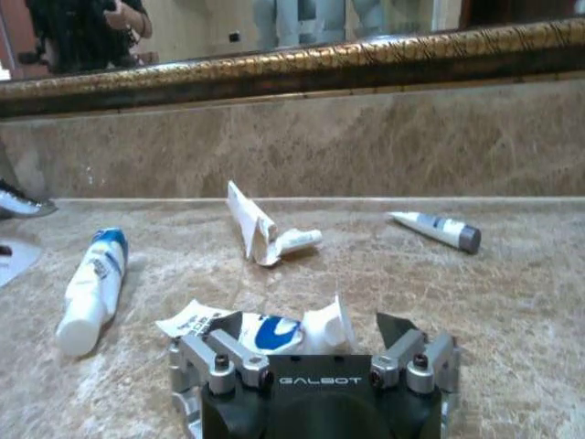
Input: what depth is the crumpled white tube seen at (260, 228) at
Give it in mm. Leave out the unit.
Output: 330
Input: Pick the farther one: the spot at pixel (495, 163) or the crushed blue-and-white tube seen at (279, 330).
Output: spot at pixel (495, 163)
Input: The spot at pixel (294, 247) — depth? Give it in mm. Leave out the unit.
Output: 335
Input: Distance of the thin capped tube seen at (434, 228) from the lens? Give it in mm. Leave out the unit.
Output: 348
